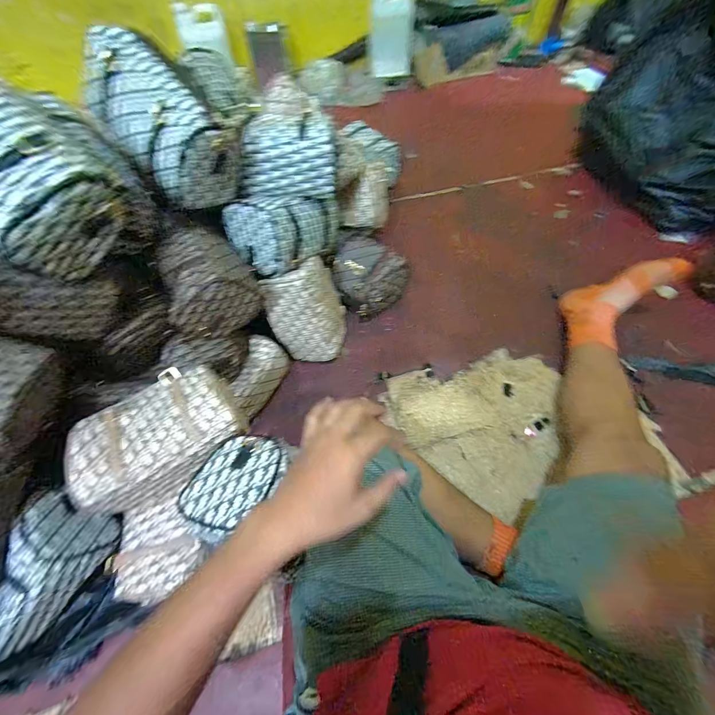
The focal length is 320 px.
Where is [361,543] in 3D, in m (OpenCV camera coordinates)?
(0.006, 0.258, 0.447)

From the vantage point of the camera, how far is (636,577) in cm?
41.3

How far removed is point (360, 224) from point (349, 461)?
2.267ft

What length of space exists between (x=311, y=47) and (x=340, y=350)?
2.119m

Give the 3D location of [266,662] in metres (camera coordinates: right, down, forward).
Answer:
(-0.153, 0.510, 0.541)

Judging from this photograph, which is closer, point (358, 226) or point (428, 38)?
point (358, 226)

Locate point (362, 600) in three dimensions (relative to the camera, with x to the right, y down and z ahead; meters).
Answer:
(0.006, 0.315, 0.420)

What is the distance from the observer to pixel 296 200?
2.012 feet

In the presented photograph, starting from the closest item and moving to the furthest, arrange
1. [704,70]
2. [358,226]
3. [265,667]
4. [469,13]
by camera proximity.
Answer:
[265,667], [358,226], [704,70], [469,13]

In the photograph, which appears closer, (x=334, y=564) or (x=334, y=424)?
(x=334, y=424)

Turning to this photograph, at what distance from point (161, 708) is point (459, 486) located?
538mm

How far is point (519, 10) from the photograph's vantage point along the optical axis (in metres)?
1.774

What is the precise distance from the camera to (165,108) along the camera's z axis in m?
0.446

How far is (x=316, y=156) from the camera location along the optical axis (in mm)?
574

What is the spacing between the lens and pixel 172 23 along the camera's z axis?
1.472 meters

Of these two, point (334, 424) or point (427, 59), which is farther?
point (427, 59)

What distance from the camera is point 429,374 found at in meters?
0.779

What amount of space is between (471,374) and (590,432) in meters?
0.257

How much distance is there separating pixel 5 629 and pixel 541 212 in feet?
4.731

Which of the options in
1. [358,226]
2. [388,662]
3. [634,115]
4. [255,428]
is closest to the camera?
[388,662]

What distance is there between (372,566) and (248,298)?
458mm

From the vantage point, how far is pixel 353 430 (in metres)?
0.313

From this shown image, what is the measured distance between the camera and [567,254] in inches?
40.25
